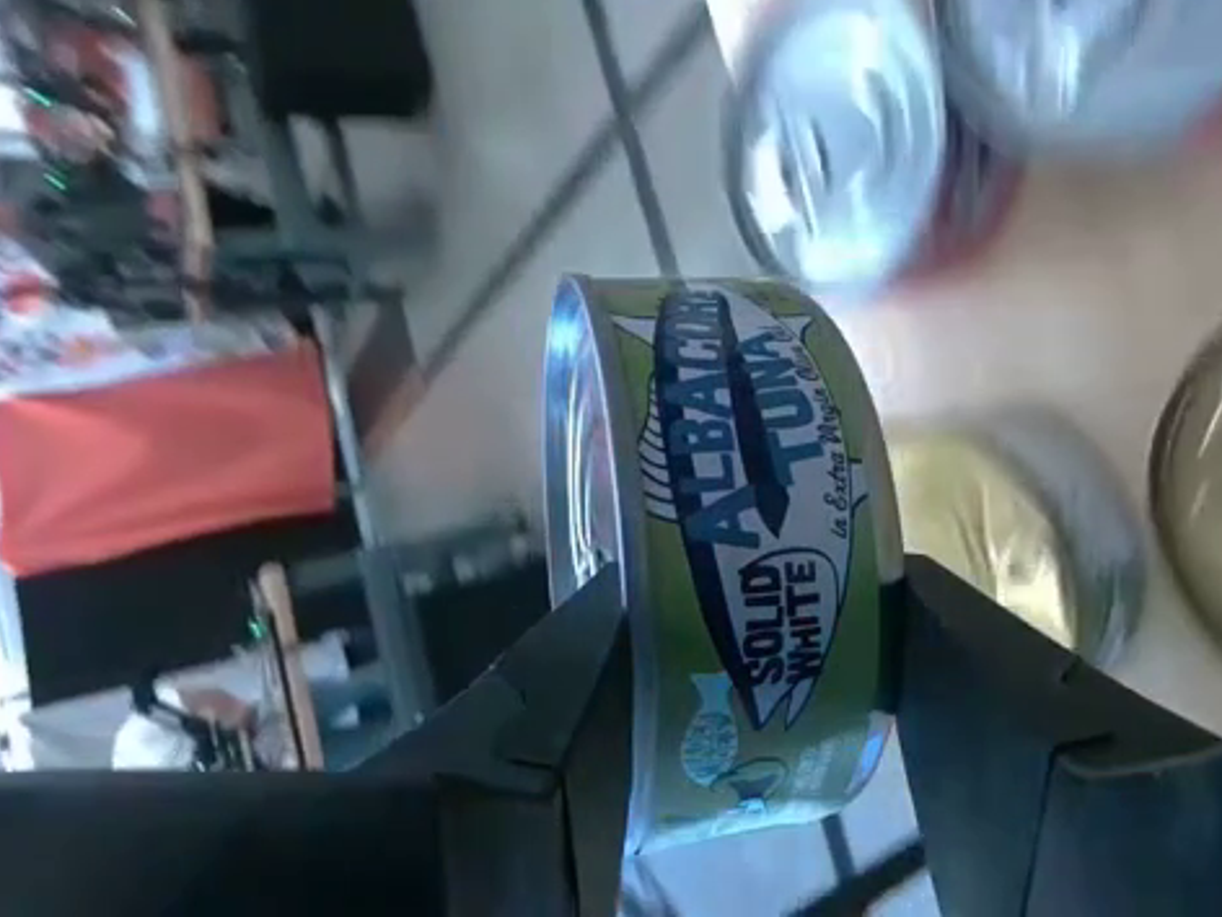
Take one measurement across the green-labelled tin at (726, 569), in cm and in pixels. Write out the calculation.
Real span ~ 6.9 cm
Edge pixels: (705, 281), (746, 828)
Apparent span = sqrt((746 - 705)**2 + (828 - 281)**2) = 549 px
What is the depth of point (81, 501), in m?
3.855
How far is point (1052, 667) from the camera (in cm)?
7.4
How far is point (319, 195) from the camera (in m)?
3.282
